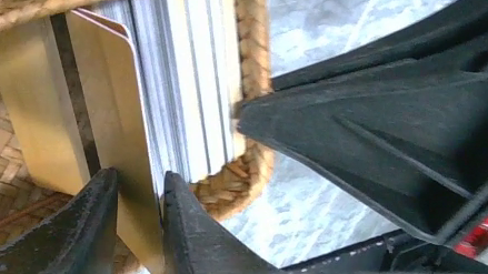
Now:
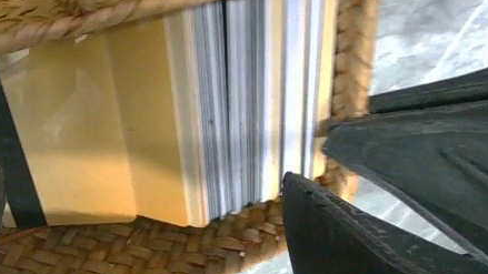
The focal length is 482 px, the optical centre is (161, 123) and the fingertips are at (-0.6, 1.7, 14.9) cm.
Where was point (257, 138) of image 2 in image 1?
[178, 123]
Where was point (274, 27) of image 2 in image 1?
[178, 19]
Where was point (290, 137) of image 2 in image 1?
[209, 120]
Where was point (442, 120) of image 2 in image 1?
[331, 89]
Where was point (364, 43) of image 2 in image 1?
[259, 29]
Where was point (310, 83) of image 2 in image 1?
[220, 69]
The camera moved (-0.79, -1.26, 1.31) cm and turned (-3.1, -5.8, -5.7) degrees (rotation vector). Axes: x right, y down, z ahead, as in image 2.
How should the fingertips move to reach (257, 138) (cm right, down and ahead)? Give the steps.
Same point in image 1: (178, 123)
Lens distortion: small
Corrected for the turn = (178, 123) rotated by (3.1, 5.8, 5.7) degrees = (228, 101)
Disparity in y = 101 − 138 = -37 px
Pixels from centre = 101 − 123 = -22 px
Depth = (focal length × move down − pixels from centre × move ahead) ÷ disparity = (482 × (-1.26) − (-22) × 1.31) ÷ (-37) = (-607.32 − (-28.82)) ÷ (-37) = -578.5 ÷ (-37) = 15.6 cm
Right of the camera = (x − centre x) × depth ÷ focal length = (257 − 161) × 15.6 ÷ 482 = 3.1 cm
Down from the camera = (y − centre y) × depth ÷ focal length = (138 − 123) × 15.6 ÷ 482 = 0.5 cm
Offset = (right, down, depth) − fingertips = (3.1, 0.5, 15.6) − (-0.6, 1.7, 14.9) = (3.7, -1.2, 0.7) cm
Is that point where the fingertips would close? maybe
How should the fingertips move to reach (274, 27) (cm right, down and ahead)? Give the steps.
Same point in image 1: (178, 19)
Lens distortion: small
Corrected for the turn = (178, 19) rotated by (3.1, 5.8, 5.7) degrees = (240, -5)
Disparity in x = 240 − 274 = -34 px
Pixels from centre = 240 − 161 = 79 px
Depth = (focal length × move right − pixels from centre × move ahead) ÷ disparity = (482 × (-0.79) − 79 × 1.31) ÷ (-34) = (-380.78 − 103.49) ÷ (-34) = -484.27 ÷ (-34) = 14.2 cm
Right of the camera = (x − centre x) × depth ÷ focal length = (274 − 161) × 14.2 ÷ 482 = 3.3 cm
Down from the camera = (y − centre y) × depth ÷ focal length = (27 − 123) × 14.2 ÷ 482 = -2.8 cm
Offset = (right, down, depth) − fingertips = (3.3, -2.8, 14.2) − (-0.6, 1.7, 14.9) = (3.9, -4.5, -0.7) cm
Is that point where the fingertips would close? no
